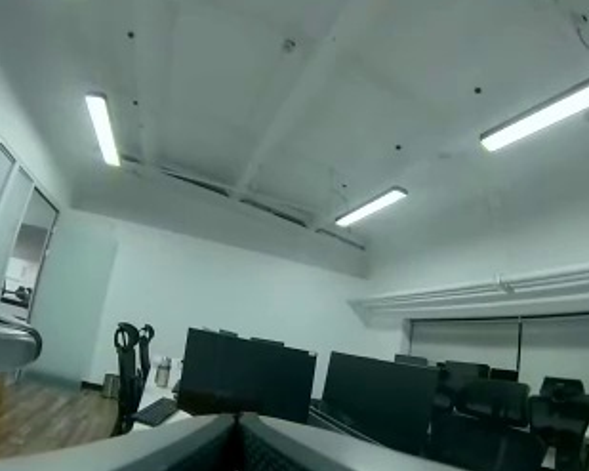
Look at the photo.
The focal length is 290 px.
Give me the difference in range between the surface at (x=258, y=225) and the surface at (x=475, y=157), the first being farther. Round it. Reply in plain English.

The surface at (x=258, y=225) is farther by 1.8 m.

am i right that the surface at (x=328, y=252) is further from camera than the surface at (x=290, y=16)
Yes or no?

yes

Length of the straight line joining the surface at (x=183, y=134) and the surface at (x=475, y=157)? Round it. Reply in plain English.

It comes to 3.5 m.

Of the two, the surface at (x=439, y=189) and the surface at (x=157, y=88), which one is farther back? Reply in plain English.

My answer is the surface at (x=439, y=189).

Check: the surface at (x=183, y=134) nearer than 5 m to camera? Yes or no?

yes

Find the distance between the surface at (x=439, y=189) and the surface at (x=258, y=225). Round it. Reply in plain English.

approx 2.7 m

